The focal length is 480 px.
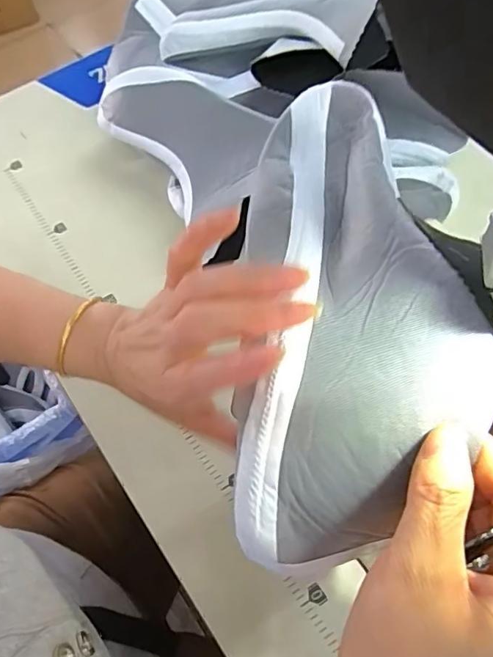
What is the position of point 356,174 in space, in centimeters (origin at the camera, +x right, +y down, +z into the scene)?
(5.6, -7.5, 27.2)

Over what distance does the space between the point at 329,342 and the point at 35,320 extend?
7.24 inches

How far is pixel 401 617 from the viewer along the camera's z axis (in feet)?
0.495

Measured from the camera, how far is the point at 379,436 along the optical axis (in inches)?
7.76

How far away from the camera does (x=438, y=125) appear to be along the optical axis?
1.594 ft

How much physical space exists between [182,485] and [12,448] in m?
0.274

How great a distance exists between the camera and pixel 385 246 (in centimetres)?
23.7

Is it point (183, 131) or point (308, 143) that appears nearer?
point (308, 143)

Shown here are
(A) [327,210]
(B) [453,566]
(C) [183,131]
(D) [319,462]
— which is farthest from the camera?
(C) [183,131]

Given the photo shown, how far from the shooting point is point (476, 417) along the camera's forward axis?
0.192 meters

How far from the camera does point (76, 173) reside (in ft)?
1.734

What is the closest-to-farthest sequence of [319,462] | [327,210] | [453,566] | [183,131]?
1. [453,566]
2. [319,462]
3. [327,210]
4. [183,131]

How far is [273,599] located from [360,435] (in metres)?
0.183

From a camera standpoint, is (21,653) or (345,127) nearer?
(21,653)

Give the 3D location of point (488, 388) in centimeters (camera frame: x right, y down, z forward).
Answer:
(9.6, 2.6, 19.6)

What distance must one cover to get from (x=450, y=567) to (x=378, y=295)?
122 mm

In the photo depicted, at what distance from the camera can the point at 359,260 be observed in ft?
0.804

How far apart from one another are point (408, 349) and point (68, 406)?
0.442 m

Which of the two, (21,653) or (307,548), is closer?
(21,653)

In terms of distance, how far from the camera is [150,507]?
1.162 ft

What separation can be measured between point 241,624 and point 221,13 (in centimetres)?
49.6

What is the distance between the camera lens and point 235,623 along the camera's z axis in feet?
0.985

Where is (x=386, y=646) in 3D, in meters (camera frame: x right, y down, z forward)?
(0.048, 0.108, 0.149)
